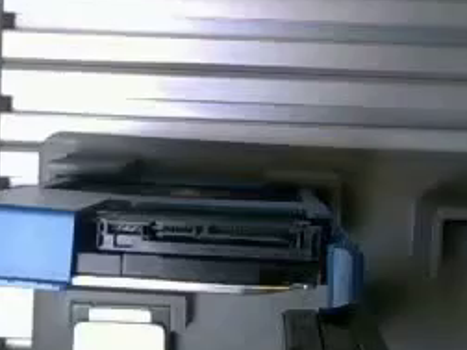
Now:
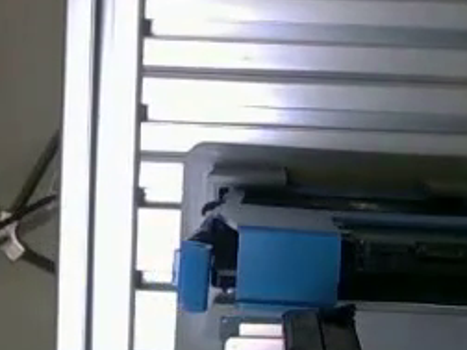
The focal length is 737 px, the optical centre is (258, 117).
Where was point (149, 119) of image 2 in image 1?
[11, 110]
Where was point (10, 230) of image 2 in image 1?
out of view
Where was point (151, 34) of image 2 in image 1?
[12, 26]
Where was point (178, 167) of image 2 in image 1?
[35, 157]
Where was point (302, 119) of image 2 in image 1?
[159, 110]
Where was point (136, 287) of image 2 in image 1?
out of view
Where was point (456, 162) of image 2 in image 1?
[310, 152]
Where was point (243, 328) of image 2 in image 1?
[92, 313]
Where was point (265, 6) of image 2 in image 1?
out of view
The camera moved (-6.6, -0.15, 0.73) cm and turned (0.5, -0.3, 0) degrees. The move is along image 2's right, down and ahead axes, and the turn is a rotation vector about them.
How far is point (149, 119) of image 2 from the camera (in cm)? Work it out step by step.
Same point in image 1: (11, 110)
Lens distortion: small
With the camera's turn undone = (11, 110) rotated by (-0.5, 0.3, 0) degrees = (15, 116)
Disparity in x = 15 - 149 = -134 px
Pixels from centre = 15 - 258 = -243 px
Depth = (focal length · move right - pixels from centre · move ahead) / disparity = (737 · (-6.6) - (-243) · 0.73) / (-134) = (-4864.2 - (-177.39)) / (-134) = -4686.81 / (-134) = 35.0 cm
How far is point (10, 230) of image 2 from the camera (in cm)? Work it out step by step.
Same point in image 1: out of view, so can't triangulate
Depth by eye ≈ 110.8 cm
